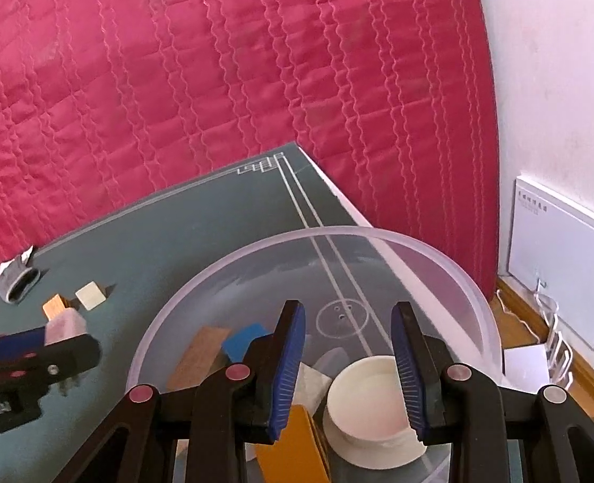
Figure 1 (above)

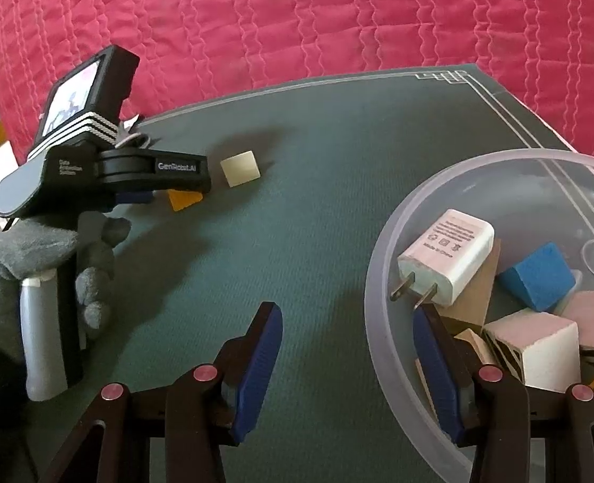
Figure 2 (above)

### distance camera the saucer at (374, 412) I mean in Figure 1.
5.5 inches.

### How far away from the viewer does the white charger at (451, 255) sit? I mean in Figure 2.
5.2 inches.

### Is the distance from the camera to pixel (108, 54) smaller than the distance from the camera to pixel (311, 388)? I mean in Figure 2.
No.

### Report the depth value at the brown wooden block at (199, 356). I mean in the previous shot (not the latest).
8.1 inches.

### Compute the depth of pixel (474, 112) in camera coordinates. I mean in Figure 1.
24.9 inches.

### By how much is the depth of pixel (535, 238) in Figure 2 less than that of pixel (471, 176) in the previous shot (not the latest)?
21.6 inches.

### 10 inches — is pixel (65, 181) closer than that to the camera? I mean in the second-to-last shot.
No.

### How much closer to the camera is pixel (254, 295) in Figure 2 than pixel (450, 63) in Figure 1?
15.0 inches.

